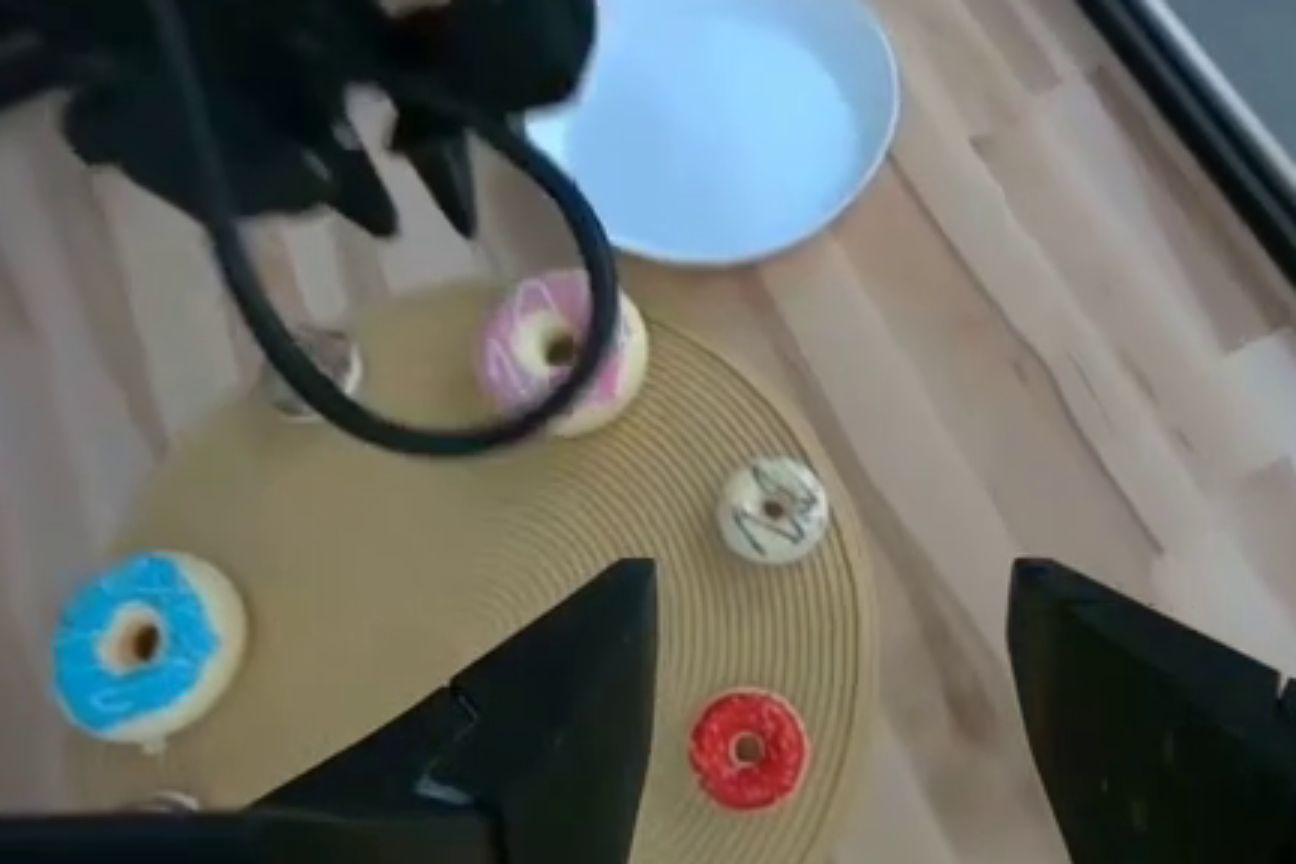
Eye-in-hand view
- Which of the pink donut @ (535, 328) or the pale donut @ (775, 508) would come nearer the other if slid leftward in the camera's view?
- The pale donut
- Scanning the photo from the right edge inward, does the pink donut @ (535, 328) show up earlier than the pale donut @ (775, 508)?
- No
